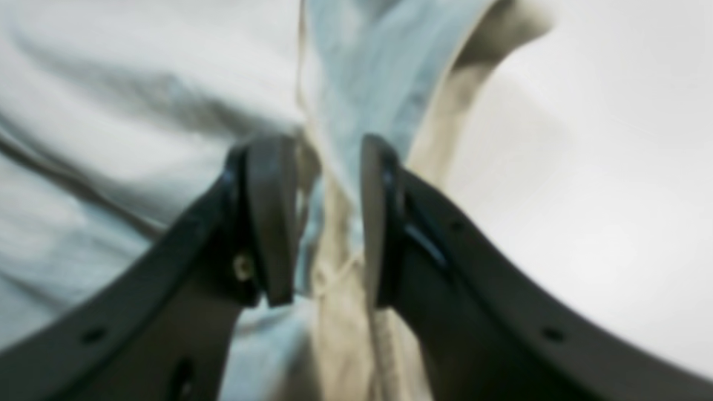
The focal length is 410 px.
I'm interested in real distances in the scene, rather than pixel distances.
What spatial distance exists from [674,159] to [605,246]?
4.6cm

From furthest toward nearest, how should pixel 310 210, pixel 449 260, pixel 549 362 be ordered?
pixel 310 210, pixel 449 260, pixel 549 362

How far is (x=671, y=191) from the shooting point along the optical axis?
0.165m

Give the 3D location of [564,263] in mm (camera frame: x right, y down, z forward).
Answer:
(76, 23, 156)

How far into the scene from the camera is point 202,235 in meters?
0.080

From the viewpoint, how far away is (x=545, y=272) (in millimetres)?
155

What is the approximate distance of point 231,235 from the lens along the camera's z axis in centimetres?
8.8

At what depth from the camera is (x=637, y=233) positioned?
161 mm

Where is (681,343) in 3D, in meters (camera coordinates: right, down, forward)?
(0.117, 0.052, 0.155)

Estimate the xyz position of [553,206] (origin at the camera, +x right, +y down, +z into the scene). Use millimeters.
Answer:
(74, 2, 160)

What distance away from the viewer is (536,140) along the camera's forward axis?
0.536 ft

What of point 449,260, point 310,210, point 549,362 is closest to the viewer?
point 549,362

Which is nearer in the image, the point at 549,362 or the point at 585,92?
the point at 549,362

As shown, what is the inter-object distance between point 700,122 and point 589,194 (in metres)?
0.056

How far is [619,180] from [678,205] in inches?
0.95

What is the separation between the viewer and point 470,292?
0.067 metres

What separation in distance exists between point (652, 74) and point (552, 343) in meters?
0.163

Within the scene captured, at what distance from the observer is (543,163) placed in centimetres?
16.2

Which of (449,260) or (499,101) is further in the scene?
(499,101)

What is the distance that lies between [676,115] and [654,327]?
83mm

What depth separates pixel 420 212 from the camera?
0.086 meters

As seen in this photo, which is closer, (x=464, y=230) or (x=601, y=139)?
(x=464, y=230)
